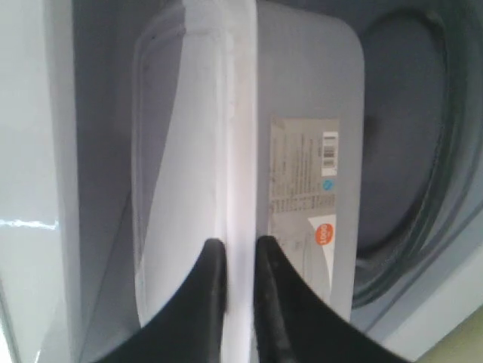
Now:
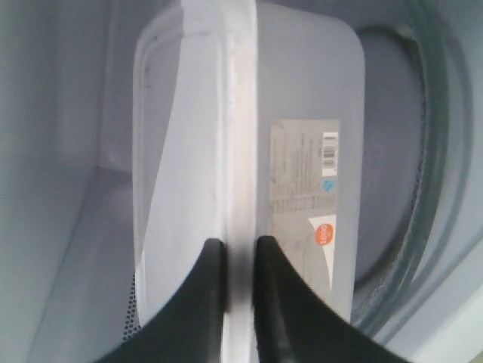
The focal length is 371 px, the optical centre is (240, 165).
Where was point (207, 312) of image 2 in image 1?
on the gripper
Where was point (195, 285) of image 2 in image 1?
on the gripper
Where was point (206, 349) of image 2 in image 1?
on the gripper
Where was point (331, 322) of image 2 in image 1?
on the gripper
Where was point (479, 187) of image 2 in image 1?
out of view
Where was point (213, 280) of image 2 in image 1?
on the gripper
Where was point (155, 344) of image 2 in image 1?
on the gripper
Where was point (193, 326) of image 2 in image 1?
on the gripper
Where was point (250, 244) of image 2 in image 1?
moved
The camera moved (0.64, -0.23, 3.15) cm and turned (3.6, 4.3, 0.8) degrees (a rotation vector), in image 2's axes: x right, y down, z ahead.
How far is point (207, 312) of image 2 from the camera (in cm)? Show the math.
Same point in image 1: it moves with the camera, so can't triangulate
Depth by eye ≈ 7.6 cm
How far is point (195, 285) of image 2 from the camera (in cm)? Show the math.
Same point in image 1: it moves with the camera, so can't triangulate
Depth by eye ≈ 8.8 cm
